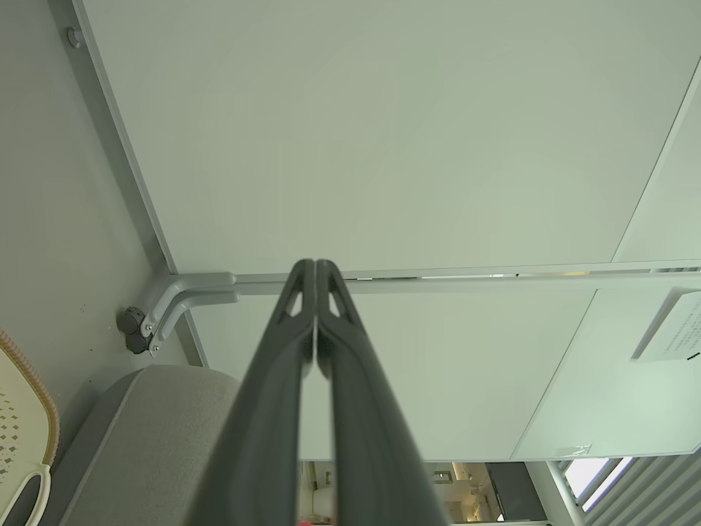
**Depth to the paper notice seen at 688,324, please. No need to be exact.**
1141mm

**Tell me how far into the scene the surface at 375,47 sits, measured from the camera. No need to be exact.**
640mm

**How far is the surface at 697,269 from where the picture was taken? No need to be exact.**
1027mm

